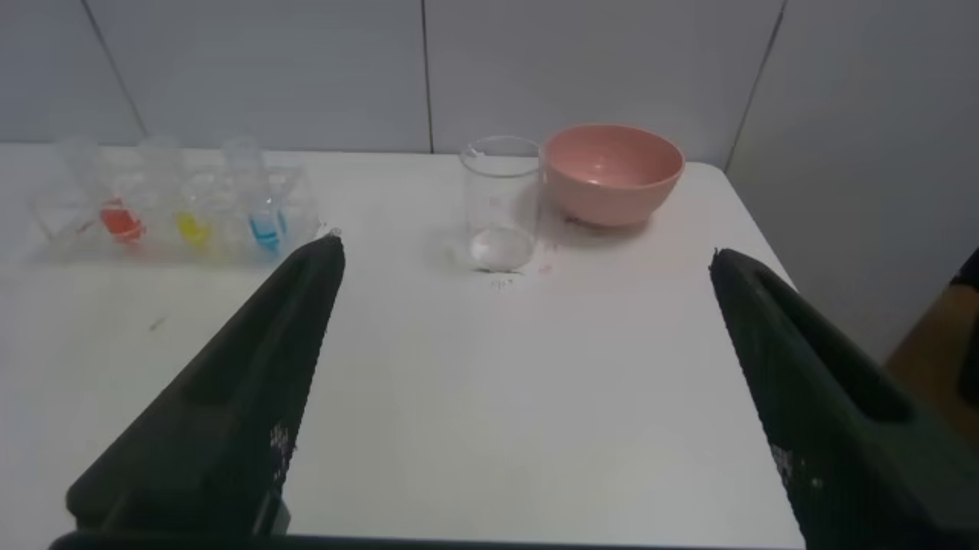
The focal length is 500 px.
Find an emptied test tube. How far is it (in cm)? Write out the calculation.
Location: (242, 152)
Endpoints: (236, 138), (275, 250)
Apparent size = √((275 − 236)² + (250 − 138)²) = 119 px
Actual size ≈ 10.9 cm
Depth = focal length × actual size ÷ apparent size = 500 × 10.9 ÷ 119 = 45.8 cm
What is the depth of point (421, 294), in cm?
46.5
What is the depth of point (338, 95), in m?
0.637
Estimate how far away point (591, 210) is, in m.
0.505
